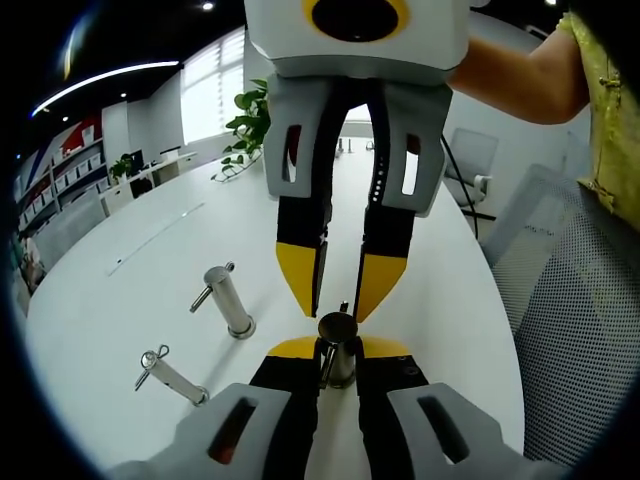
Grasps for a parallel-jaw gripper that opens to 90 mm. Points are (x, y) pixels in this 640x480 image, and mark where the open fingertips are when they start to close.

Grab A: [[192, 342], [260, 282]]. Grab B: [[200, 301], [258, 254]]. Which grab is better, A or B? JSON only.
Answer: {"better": "A", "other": "slips"}

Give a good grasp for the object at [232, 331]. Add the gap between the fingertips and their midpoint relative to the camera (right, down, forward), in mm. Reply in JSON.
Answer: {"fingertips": [[191, 347], [254, 276]], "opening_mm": 83, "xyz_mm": [-84, 50, 140]}

